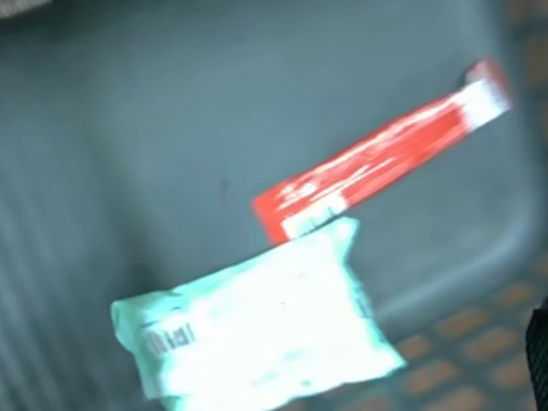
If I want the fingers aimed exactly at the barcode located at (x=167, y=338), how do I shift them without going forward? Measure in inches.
1.9 to the left, 6.1 down
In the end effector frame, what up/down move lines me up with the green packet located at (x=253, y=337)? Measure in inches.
6.2 down
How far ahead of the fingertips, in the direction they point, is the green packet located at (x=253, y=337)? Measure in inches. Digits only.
5.9
